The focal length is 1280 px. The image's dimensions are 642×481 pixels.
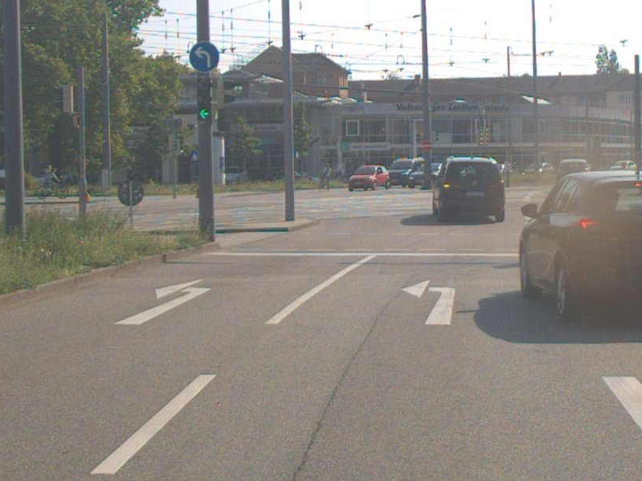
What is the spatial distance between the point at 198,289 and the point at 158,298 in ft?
3.40

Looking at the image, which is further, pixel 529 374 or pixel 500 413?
pixel 529 374

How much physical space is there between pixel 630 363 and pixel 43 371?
4429mm

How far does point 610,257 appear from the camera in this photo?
11458 mm

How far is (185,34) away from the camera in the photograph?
25.8m

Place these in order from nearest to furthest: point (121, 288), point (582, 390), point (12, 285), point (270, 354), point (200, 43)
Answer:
1. point (582, 390)
2. point (270, 354)
3. point (12, 285)
4. point (121, 288)
5. point (200, 43)

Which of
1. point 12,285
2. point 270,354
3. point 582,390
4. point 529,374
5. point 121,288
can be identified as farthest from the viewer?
point 121,288

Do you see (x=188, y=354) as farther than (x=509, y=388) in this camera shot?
Yes

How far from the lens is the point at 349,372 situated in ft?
31.3

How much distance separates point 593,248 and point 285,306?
383 cm

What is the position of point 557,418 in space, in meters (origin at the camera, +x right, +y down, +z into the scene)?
(1.44, 1.04, 7.82)

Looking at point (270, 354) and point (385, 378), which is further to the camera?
point (270, 354)

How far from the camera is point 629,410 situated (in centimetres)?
794

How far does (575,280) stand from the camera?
1162 cm

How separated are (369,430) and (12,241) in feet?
37.1

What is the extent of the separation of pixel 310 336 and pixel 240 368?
184 cm

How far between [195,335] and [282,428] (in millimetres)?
4107

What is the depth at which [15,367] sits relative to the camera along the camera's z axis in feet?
32.5

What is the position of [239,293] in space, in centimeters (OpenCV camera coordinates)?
(-96, 60, 1542)

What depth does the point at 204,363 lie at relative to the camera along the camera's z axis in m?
10.0

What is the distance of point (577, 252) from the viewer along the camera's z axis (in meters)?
11.5

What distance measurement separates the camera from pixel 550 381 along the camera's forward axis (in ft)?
30.1

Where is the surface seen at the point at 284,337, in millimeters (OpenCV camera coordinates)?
(-318, 818, 11597)
